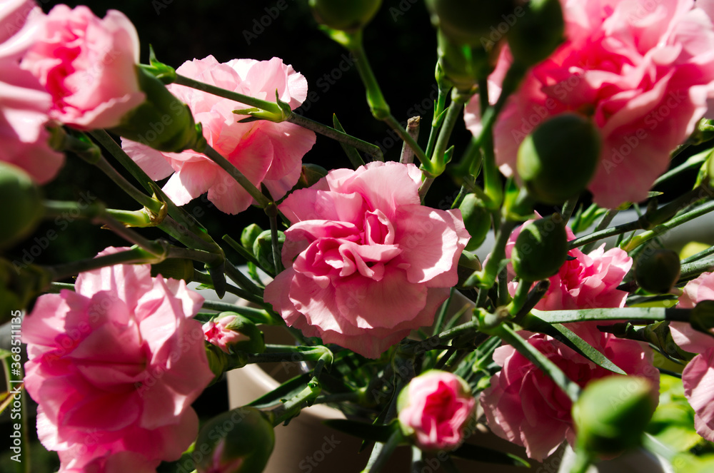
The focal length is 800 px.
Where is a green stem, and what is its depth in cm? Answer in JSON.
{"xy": [337, 135], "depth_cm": 22.2}
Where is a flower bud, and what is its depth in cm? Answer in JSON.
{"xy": [160, 119], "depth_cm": 18.4}
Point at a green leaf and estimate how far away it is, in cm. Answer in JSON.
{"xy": [488, 456], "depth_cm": 20.8}
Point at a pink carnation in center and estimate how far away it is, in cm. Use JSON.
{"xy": [365, 257], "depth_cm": 20.6}
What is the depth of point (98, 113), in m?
0.165
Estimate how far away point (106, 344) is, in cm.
18.5
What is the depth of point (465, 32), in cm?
15.8
